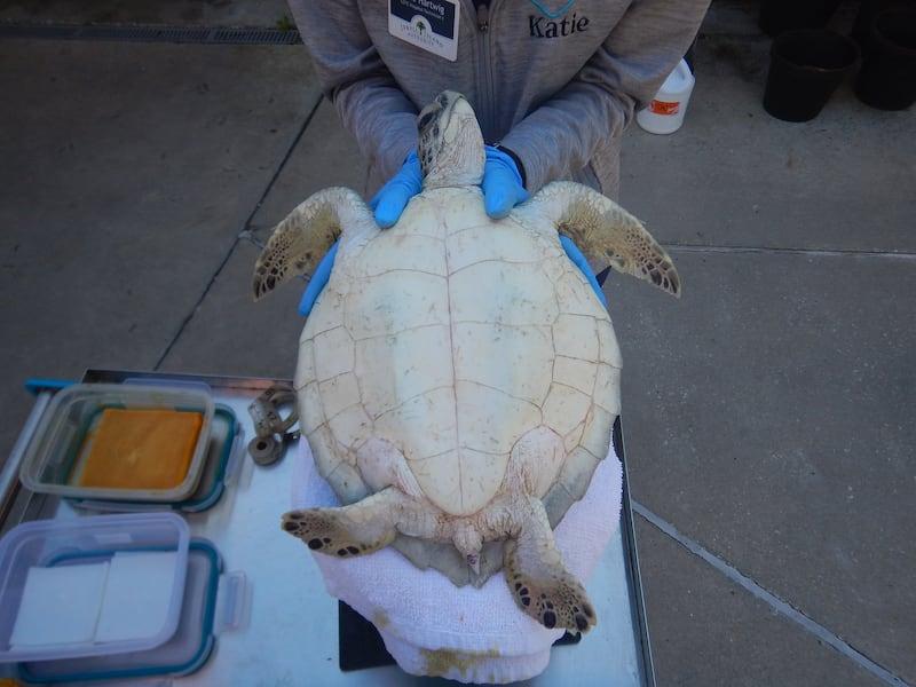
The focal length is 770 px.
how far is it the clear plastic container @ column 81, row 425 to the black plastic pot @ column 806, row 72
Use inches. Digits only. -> 64.6
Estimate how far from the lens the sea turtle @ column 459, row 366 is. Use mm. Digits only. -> 685
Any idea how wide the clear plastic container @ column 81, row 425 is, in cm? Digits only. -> 13.6
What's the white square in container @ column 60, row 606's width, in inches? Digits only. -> 3.9
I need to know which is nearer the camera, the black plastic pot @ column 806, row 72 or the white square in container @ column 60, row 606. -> white square in container
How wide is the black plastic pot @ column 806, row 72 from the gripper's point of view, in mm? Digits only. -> 250
